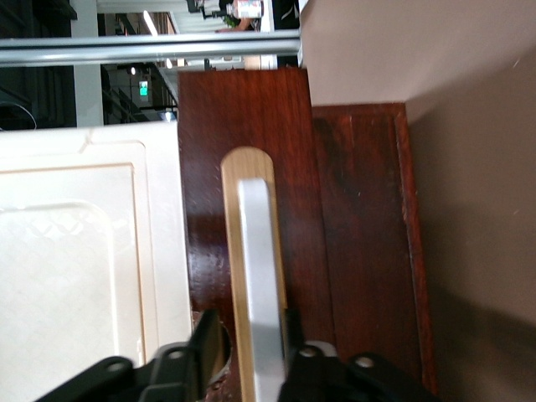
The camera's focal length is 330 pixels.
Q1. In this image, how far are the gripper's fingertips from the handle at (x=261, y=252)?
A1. My estimate: 0.036 metres.

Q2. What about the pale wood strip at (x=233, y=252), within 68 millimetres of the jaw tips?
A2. Yep

